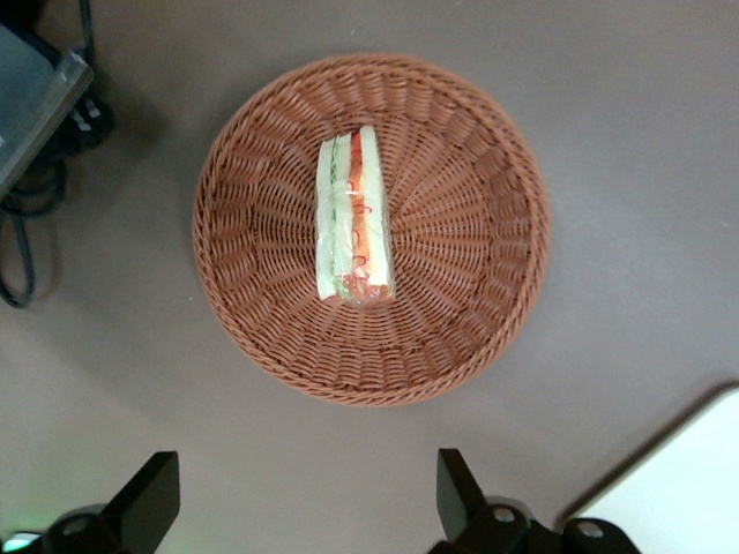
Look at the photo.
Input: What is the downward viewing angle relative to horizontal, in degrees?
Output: 75°
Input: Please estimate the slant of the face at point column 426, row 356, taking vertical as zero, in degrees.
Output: 28°
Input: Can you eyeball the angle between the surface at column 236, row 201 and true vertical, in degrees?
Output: 32°
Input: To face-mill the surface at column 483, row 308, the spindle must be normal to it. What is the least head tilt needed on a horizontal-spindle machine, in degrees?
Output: 28°
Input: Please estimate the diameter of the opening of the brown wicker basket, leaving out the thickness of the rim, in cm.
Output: 27.3 cm
